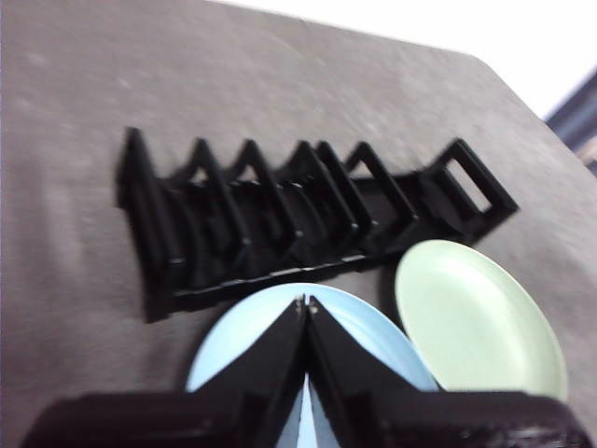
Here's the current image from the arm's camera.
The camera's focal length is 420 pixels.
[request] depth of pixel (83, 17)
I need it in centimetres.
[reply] 51.2 centimetres.
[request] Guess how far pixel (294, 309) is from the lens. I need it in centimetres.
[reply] 11.8 centimetres.
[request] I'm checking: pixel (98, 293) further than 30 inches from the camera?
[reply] No.
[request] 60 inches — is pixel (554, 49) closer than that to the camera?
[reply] Yes.
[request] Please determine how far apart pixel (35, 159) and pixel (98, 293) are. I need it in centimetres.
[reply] 14.1 centimetres.
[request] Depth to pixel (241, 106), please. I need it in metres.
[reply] 0.513 metres.
